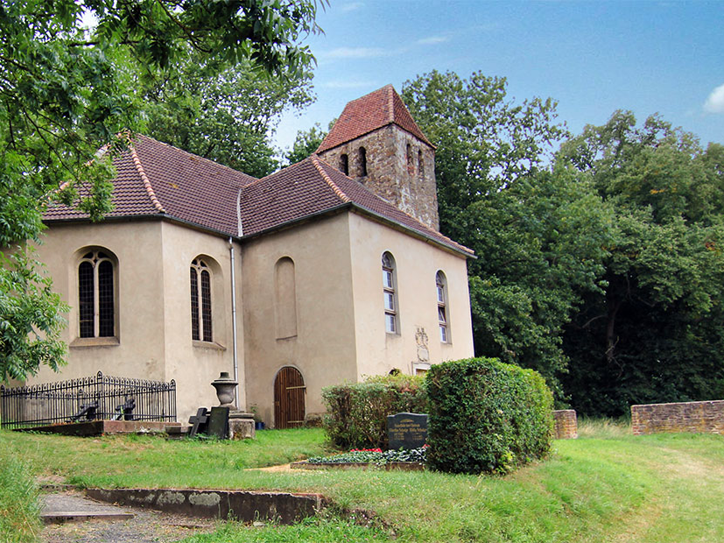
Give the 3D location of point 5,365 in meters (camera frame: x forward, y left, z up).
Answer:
(9.65, 4.63, -1.22)

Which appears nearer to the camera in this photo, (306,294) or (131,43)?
(131,43)

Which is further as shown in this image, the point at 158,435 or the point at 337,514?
the point at 158,435

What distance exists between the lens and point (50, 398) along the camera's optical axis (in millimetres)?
18366

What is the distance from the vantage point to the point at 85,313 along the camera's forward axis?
2122cm

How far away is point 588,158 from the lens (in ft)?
165

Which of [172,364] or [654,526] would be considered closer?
[654,526]

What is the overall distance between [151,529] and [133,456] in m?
5.45

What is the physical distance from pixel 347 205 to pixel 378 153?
7513mm

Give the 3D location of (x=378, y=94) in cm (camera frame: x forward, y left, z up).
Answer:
(3109, -66, 720)

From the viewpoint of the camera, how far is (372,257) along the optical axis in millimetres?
23065

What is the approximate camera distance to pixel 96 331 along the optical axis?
21.0 m

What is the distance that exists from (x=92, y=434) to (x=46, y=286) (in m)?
4.76

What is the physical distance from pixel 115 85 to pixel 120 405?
10.7 metres

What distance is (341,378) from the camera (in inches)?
848

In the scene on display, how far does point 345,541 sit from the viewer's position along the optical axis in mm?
7364

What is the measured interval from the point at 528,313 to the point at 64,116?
25985 millimetres

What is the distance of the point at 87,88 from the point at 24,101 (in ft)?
2.77

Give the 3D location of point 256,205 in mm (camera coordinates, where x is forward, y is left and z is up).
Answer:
(25436, 3561, 2220)

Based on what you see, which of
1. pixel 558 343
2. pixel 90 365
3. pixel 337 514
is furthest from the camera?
pixel 558 343

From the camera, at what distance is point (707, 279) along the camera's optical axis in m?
37.5

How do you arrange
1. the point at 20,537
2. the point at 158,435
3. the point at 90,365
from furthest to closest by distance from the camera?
the point at 90,365, the point at 158,435, the point at 20,537

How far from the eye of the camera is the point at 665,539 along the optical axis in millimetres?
10422
